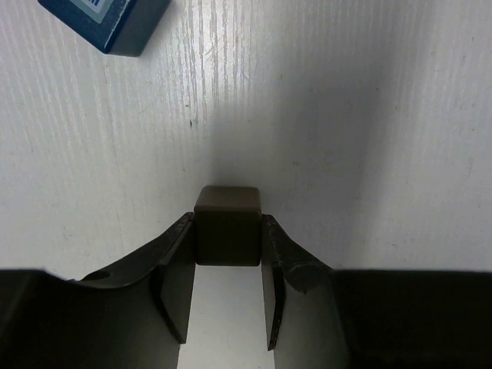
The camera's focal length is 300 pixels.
Need depth of the dark grey block from the camera.

approx. 13.0 centimeters

